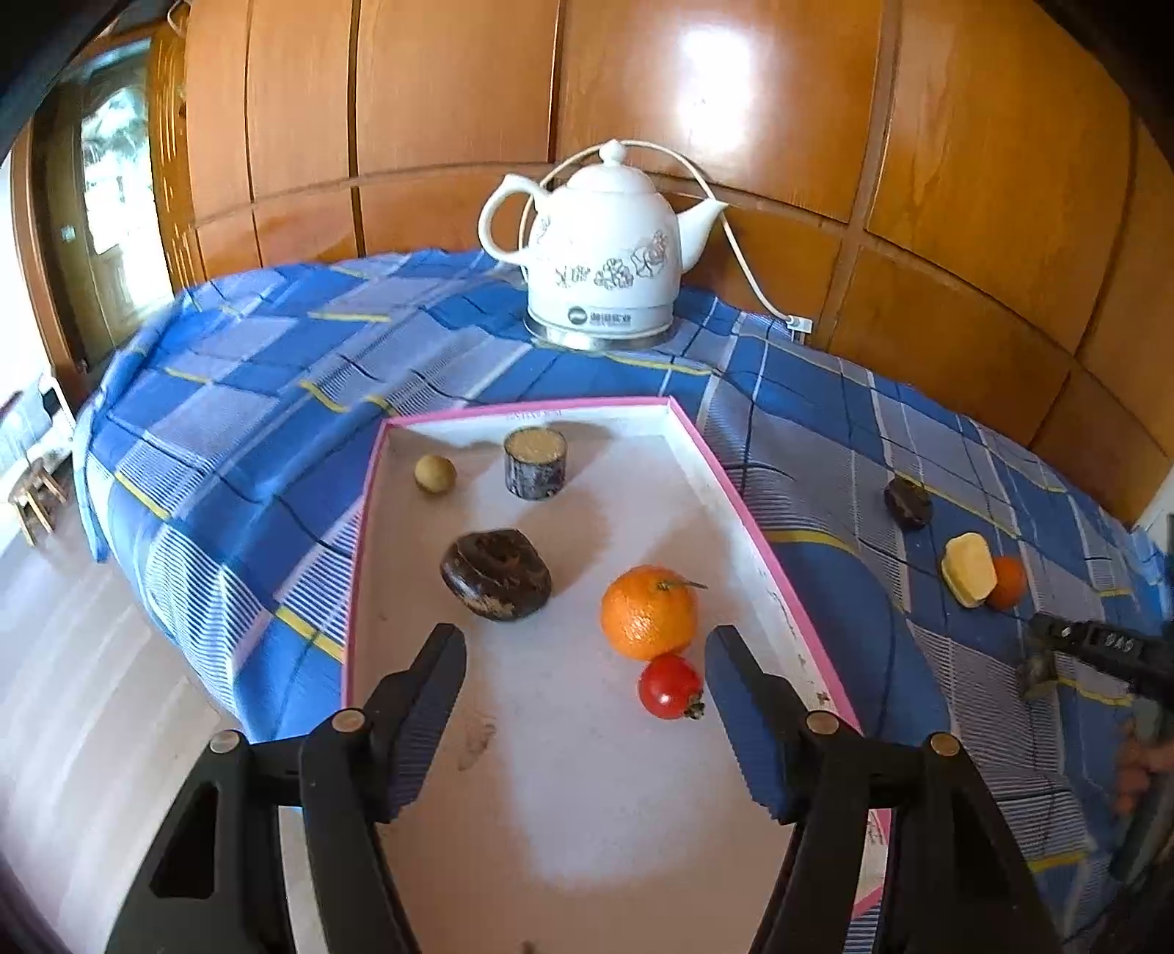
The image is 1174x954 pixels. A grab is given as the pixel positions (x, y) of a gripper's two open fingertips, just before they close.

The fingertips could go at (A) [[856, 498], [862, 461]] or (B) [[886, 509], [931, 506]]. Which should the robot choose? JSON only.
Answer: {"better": "B", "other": "misses"}

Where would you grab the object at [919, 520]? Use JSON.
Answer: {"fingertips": [[883, 514], [938, 507]]}

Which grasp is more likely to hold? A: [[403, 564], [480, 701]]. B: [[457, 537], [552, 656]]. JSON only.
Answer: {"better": "B", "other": "slips"}

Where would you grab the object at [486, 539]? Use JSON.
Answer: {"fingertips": [[426, 602], [572, 581]]}

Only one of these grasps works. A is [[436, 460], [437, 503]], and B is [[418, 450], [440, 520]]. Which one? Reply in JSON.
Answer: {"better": "A", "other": "blocked"}

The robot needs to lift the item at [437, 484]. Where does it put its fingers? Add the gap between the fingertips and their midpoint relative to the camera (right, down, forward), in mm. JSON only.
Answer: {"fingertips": [[404, 483], [470, 478]], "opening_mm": 39, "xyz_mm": [-85, -18, 252]}

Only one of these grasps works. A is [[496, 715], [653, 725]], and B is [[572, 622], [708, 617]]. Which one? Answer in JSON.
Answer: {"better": "B", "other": "finger_hits_object"}

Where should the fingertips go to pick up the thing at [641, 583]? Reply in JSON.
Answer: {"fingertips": [[572, 633], [711, 649]]}

